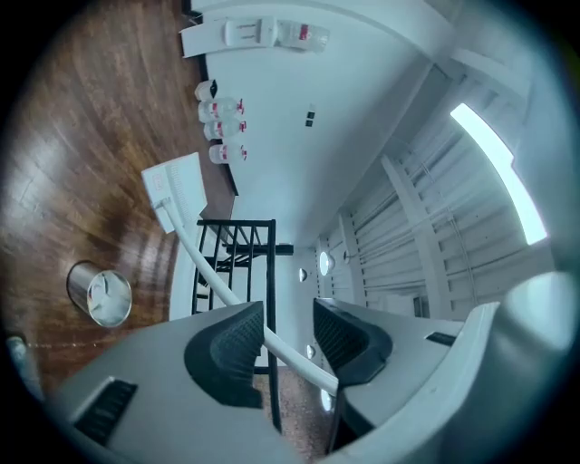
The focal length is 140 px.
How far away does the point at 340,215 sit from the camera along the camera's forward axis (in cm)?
345.8

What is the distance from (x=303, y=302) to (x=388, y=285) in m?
3.713

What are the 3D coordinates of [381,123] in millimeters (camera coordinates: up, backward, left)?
(1499, -1421, -1311)

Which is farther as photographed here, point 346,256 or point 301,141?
point 346,256

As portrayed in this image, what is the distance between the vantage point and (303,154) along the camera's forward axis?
205.6 centimetres

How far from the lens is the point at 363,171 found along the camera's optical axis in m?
2.250

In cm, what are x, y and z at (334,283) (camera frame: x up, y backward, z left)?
(-180.7, -425.3, -151.7)

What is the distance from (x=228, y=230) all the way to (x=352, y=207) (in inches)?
114.50

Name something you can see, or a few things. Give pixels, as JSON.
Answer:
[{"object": "handle", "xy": [226, 295]}, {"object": "round metal trash can", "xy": [99, 295]}]

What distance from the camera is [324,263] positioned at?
8.929 ft

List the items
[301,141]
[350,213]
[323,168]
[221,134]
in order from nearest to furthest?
[221,134] → [301,141] → [323,168] → [350,213]

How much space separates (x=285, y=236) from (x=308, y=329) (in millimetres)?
3758

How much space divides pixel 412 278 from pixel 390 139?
2.161 meters

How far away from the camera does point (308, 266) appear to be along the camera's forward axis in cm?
566.1

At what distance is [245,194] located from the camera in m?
2.955

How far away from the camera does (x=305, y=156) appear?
6.847 feet

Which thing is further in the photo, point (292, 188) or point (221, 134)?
point (292, 188)

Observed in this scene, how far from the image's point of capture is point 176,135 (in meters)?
0.898
